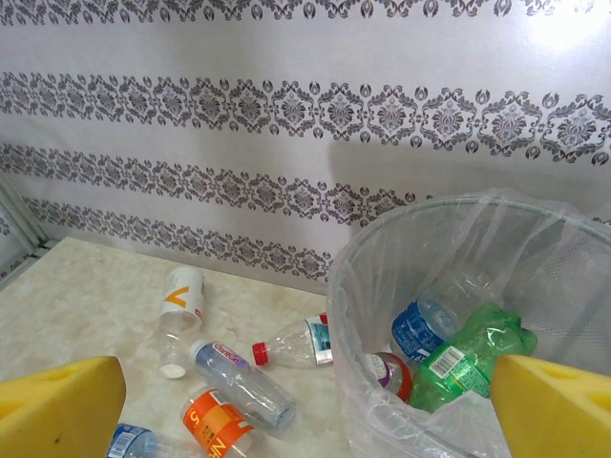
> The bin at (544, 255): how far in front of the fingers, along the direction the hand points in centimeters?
25.5
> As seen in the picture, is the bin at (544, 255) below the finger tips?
no
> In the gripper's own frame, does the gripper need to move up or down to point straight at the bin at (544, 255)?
down
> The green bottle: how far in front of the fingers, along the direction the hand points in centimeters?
17.9
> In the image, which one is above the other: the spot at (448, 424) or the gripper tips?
the gripper tips
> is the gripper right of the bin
no
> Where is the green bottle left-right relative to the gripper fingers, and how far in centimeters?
13.8 right
